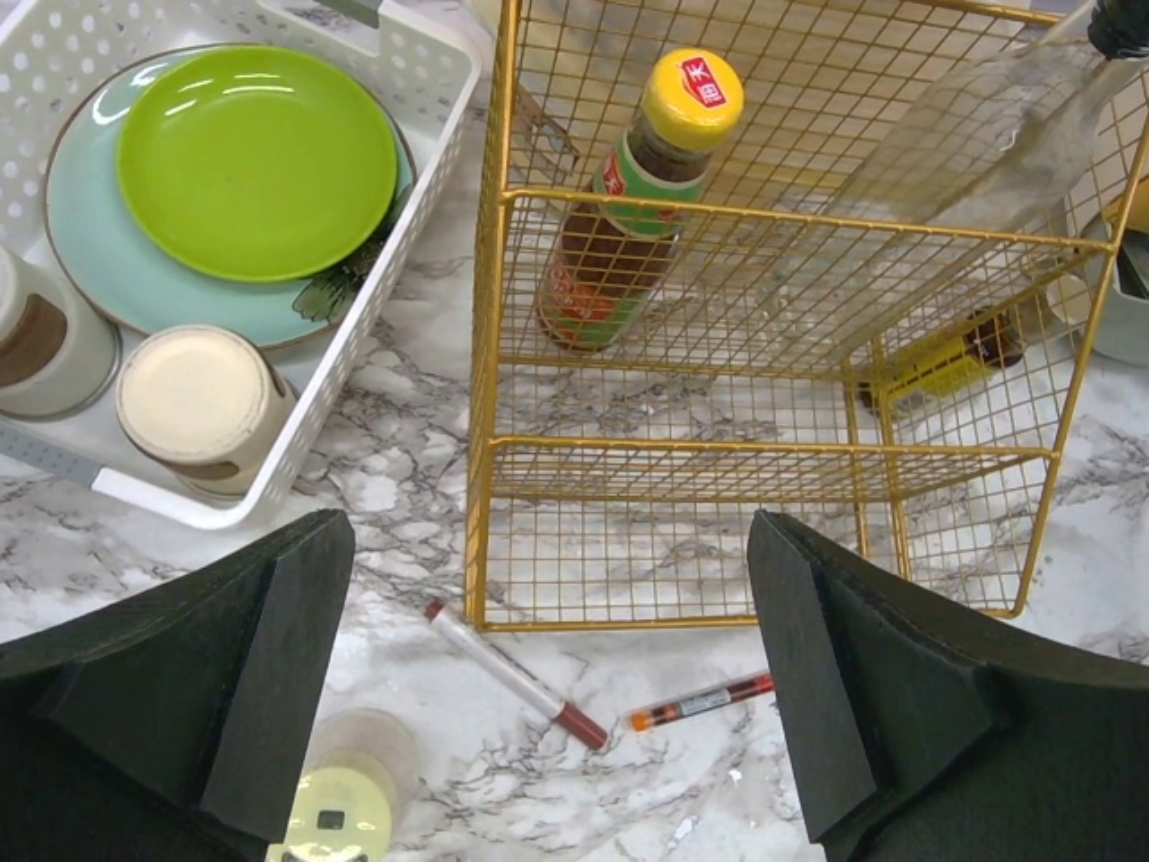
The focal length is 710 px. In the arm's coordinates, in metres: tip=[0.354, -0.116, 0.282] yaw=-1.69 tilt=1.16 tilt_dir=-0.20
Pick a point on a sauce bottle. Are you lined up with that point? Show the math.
Sauce bottle: pixel (613, 252)
Where the gripper would land, going straight down: (477, 600)
Error right in the image ≈ 0.043 m
Error up in the image ≈ 0.136 m
Image right, in the arm's axes = (cos(yaw), sin(yaw)) = (cos(-1.69), sin(-1.69)) = (-0.119, -0.993)
Image up, in the arm's axes = (-sin(yaw), cos(yaw)) = (0.993, -0.119)
Move = error right · image right + error up · image up = 0.043 · (-0.119, -0.993) + 0.136 · (0.993, -0.119) = (0.130, -0.059) m
Target = tip + move = (0.354, -0.116) + (0.130, -0.059) = (0.484, -0.175) m
Distance to move = √(0.130² + (-0.059)²) = 0.143 m
Lined up (within 0.02 m)? 0.143 ≥ 0.02, so no
